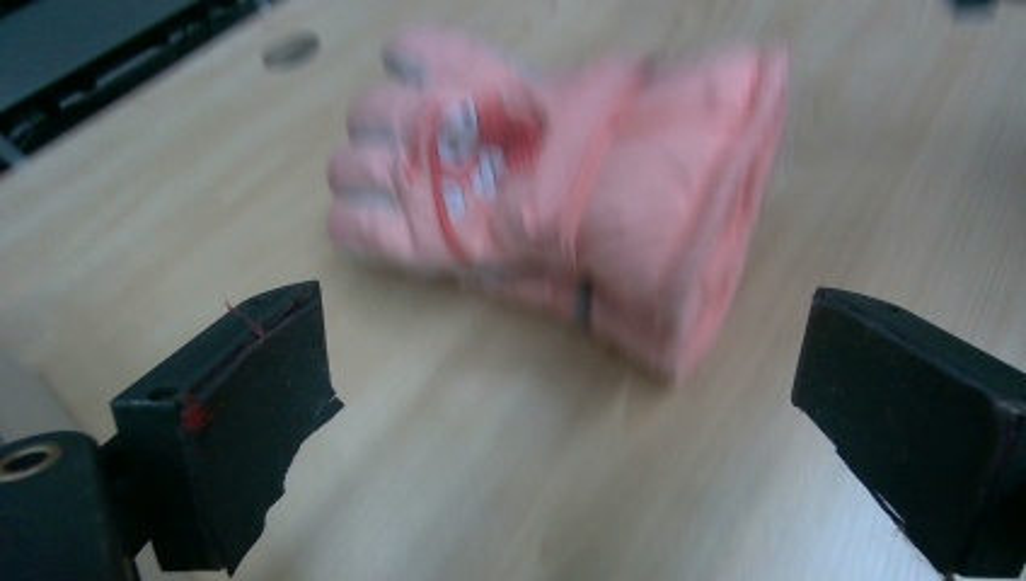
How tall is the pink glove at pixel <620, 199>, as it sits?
9.2 centimeters
